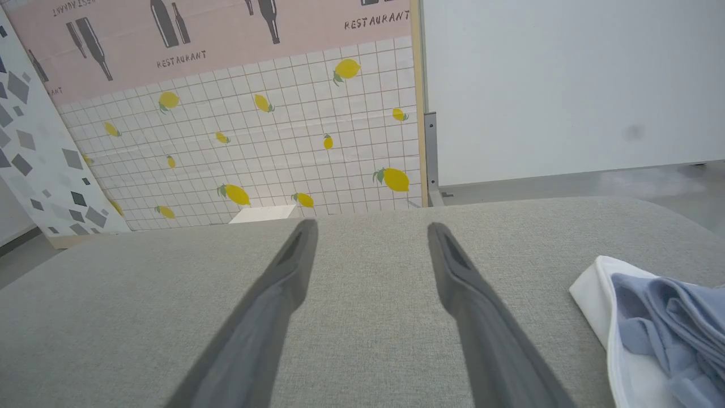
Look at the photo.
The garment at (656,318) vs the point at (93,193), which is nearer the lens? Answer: The garment at (656,318).
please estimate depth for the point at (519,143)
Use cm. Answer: 102.4 centimetres.
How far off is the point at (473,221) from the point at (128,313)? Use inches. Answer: 17.5 inches.
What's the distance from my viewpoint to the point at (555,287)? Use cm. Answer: 25.9 centimetres.
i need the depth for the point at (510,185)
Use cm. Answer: 110.3 centimetres.
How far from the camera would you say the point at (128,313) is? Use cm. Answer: 31.7 centimetres.
